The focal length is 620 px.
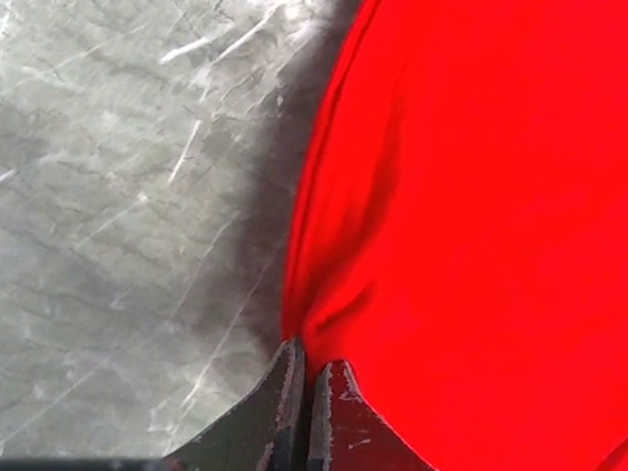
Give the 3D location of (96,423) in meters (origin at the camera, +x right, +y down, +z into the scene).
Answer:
(-0.070, 0.060, 0.196)

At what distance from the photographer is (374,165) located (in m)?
0.208

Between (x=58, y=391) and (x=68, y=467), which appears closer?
(x=68, y=467)

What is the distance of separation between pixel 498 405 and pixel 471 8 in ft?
0.624

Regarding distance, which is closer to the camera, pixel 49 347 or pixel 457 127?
pixel 49 347

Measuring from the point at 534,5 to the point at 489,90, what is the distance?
32 mm

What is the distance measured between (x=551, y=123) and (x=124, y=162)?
164 mm

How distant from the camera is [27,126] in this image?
160 millimetres

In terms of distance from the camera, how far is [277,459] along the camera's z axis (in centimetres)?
7.9

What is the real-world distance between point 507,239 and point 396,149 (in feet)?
0.257

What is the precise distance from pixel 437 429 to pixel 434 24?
17.6cm

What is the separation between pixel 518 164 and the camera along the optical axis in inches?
9.67

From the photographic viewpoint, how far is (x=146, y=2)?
0.167 m

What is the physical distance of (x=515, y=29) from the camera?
22.0cm

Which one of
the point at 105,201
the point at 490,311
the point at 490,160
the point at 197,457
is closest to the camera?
the point at 197,457

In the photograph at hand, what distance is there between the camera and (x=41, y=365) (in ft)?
0.592

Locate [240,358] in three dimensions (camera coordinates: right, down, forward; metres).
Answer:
(-0.026, 0.045, 0.221)

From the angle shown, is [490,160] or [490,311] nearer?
[490,160]

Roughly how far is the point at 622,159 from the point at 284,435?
24.7 centimetres

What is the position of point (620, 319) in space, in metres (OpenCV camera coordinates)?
(0.176, 0.048, 0.340)

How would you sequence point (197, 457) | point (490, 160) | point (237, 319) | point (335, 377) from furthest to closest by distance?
point (490, 160) > point (237, 319) > point (335, 377) > point (197, 457)

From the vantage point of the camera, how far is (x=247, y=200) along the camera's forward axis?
0.202 m

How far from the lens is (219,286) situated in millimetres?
206
